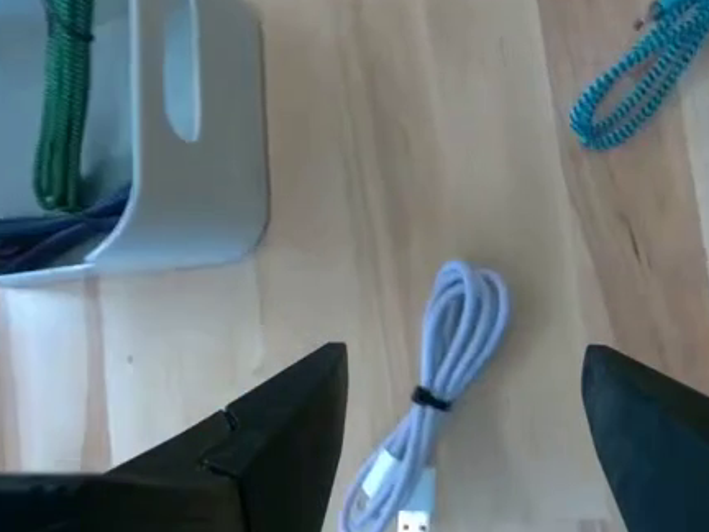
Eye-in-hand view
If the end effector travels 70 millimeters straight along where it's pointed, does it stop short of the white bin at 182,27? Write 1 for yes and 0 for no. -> 1
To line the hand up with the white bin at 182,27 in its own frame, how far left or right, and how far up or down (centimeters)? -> You'd move 9.8 centimeters left and 7.8 centimeters up.
